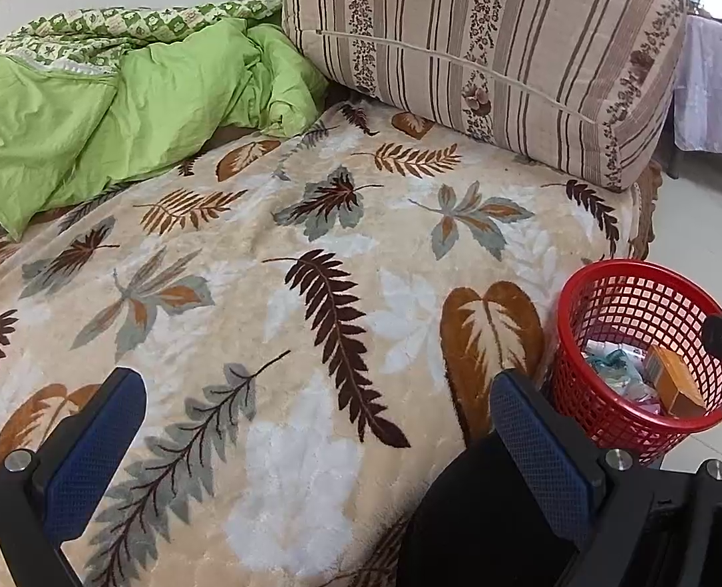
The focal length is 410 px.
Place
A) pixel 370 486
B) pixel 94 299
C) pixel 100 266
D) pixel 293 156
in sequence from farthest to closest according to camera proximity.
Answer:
pixel 293 156, pixel 100 266, pixel 94 299, pixel 370 486

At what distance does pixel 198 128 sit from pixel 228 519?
674 millimetres

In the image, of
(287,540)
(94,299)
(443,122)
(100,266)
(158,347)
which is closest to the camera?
(287,540)

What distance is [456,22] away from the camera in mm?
524

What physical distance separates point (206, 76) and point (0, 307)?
0.549 metres

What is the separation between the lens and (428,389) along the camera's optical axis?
292 millimetres

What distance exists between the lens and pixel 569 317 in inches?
12.56

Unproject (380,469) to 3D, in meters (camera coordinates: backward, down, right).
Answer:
(-0.251, 0.115, 0.015)

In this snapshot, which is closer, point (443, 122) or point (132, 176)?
point (132, 176)

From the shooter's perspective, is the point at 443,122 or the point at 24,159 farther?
the point at 443,122

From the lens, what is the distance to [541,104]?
0.486 m

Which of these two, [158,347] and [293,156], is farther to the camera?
[293,156]

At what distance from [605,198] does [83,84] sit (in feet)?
2.896

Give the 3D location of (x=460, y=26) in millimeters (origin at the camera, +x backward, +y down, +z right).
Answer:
(-523, -405, 165)

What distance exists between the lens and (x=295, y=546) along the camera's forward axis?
0.211 metres

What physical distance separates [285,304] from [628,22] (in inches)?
20.85

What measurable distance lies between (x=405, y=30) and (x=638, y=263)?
0.522 meters

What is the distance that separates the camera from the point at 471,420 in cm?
28.5

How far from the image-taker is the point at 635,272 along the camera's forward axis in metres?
0.365

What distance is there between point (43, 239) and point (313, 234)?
425mm

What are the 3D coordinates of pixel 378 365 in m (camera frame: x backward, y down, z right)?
(-0.305, 0.054, 0.013)

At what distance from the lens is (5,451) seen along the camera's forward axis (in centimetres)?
21.7

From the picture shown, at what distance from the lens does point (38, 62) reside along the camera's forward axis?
0.495 meters
